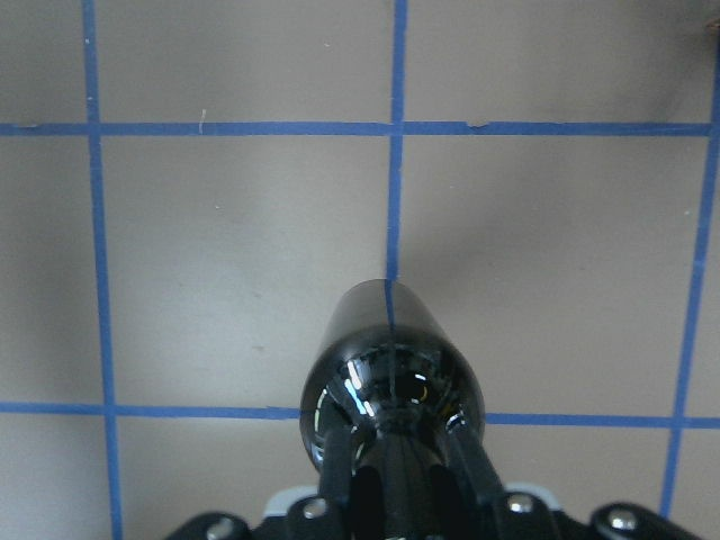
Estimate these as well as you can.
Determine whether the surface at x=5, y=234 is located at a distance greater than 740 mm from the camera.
Nope.
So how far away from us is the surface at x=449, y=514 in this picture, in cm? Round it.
Roughly 12 cm.
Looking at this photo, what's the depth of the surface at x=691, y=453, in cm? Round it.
44 cm, roughly.
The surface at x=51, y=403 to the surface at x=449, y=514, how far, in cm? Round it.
Just about 45 cm.
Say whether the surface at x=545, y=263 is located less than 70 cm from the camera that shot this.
Yep.
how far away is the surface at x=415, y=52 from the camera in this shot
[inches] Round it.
It's roughly 16 in from the lens.
